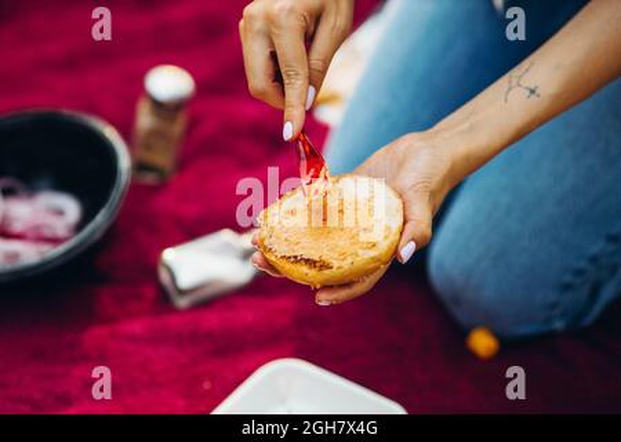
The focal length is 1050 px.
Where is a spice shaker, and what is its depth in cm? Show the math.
Pixel: (160, 122)
Edges: (149, 181), (173, 65)
Size in pixels = √((173 − 149)² + (181 − 65)²) = 118 px
True size ≈ 10.6 cm
Distance = focal length × true size ÷ size in pixels = 1050 × 10.6 ÷ 118 = 94.3 cm
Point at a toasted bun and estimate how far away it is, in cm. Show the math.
Pixel: (333, 231)
Edges: (260, 249), (402, 213)
Size in pixels = √((402 − 260)² + (249 − 213)²) = 146 px
True size ≈ 9.2 cm
Distance = focal length × true size ÷ size in pixels = 1050 × 9.2 ÷ 146 = 66.2 cm
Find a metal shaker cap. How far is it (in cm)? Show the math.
Pixel: (169, 84)
Edges: (145, 80), (195, 89)
Size in pixels = √((195 − 145)² + (89 − 80)²) = 51 px
True size ≈ 4.4 cm
Distance = focal length × true size ÷ size in pixels = 1050 × 4.4 ÷ 51 = 90.6 cm
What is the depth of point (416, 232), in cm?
64.4
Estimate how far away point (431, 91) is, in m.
0.853
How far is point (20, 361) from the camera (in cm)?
80.9
